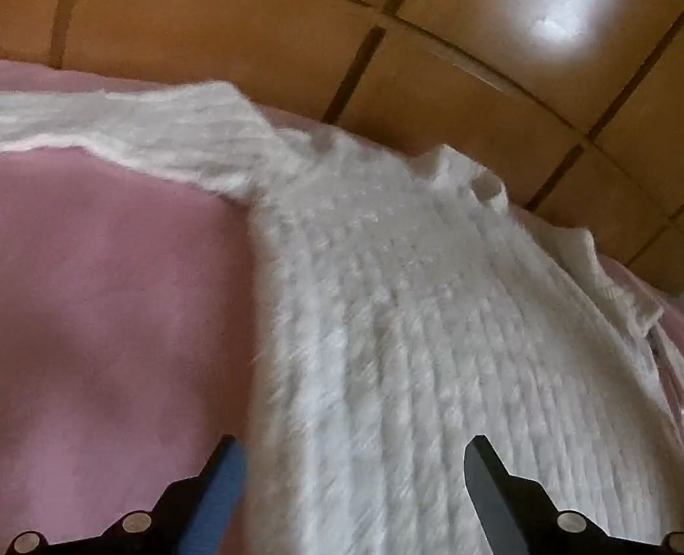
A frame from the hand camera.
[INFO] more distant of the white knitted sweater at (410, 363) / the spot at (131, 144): The spot at (131, 144).
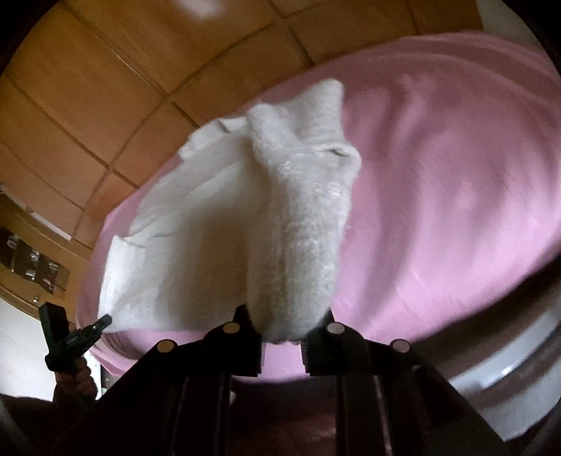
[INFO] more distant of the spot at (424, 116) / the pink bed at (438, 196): The spot at (424, 116).
